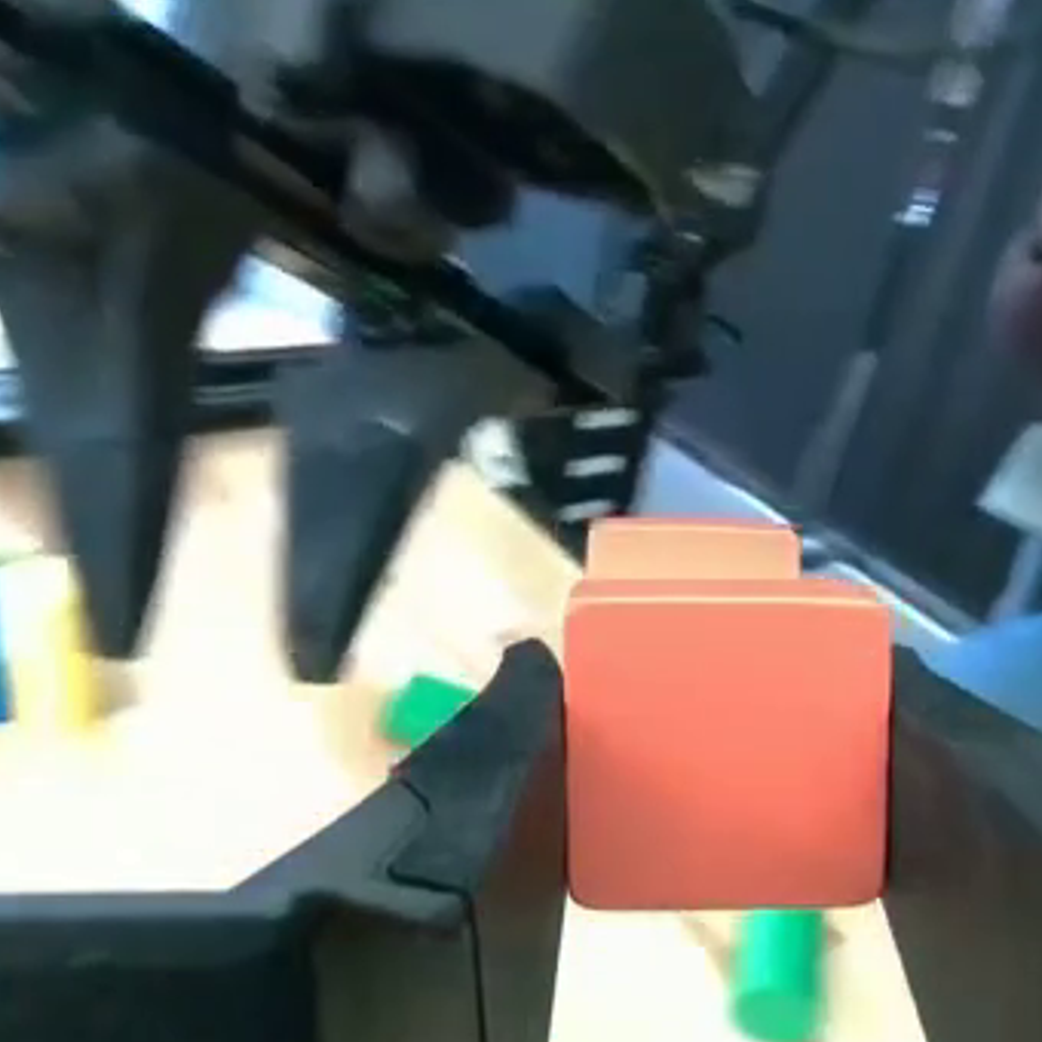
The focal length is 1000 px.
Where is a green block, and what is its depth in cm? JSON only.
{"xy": [779, 936], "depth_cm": 33.0}
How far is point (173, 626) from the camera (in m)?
0.436
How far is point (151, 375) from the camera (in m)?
0.157
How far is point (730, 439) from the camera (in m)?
2.528
